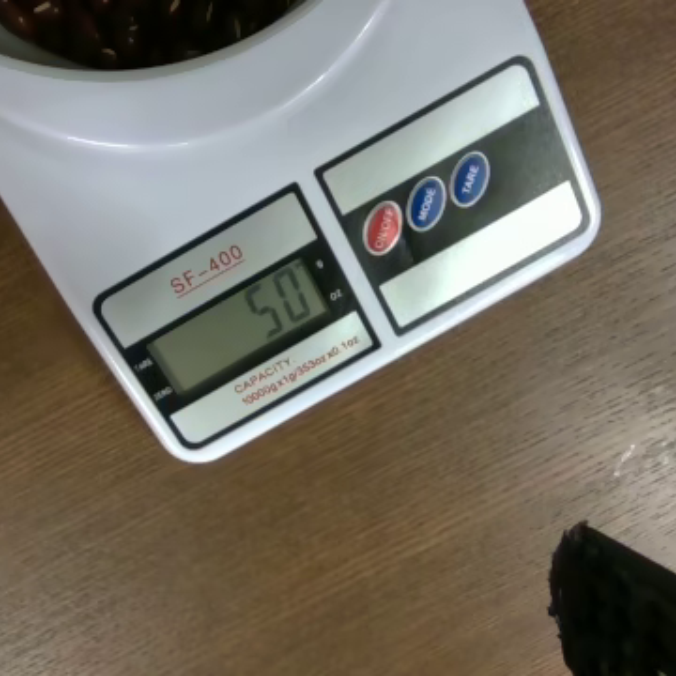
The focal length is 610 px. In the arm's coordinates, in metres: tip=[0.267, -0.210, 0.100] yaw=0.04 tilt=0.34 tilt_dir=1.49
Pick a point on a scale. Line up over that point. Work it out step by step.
Scale: pixel (239, 282)
Where the gripper would land: (264, 413)
Offset right in the image ≈ -0.007 m
Offset up in the image ≈ 0.040 m
Image right, in the arm's axes = (cos(yaw), sin(yaw)) = (cos(0.04), sin(0.04)) = (0.999, 0.040)
Image up, in the arm's axes = (-sin(yaw), cos(yaw)) = (-0.040, 0.999)
Move = offset right * image right + offset up * image up = -0.007 * (0.999, 0.040) + 0.040 * (-0.040, 0.999) = (-0.009, 0.040) m
Goal = tip + move = (0.267, -0.210) + (-0.009, 0.040) = (0.258, -0.170) m
Distance to move = sqrt((-0.009)^2 + 0.040^2) = 0.041 m
Lined up to begin with (within 0.02 m)? 0.041 >= 0.02, so no
